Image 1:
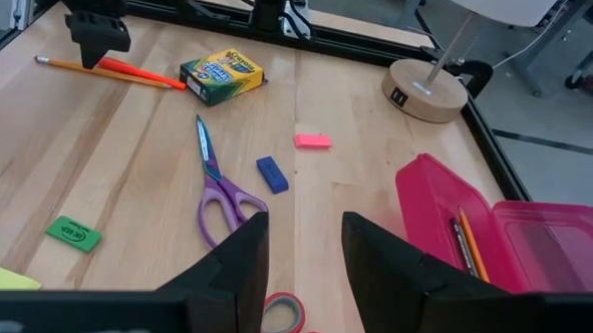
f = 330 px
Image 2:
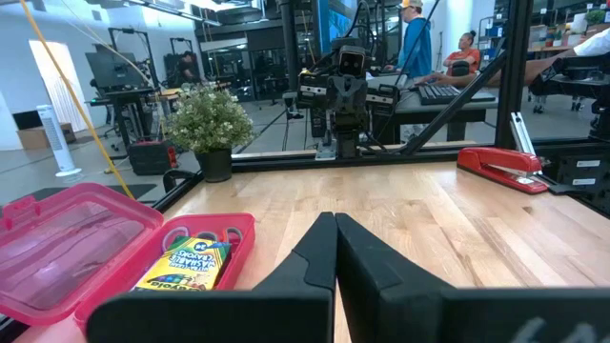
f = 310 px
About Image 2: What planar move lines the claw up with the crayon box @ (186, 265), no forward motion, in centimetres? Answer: 14.8 cm to the left / 16.0 cm down
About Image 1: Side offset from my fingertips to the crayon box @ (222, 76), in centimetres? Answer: 8.3 cm to the left
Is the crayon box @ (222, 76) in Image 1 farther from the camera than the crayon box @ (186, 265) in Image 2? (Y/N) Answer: Y
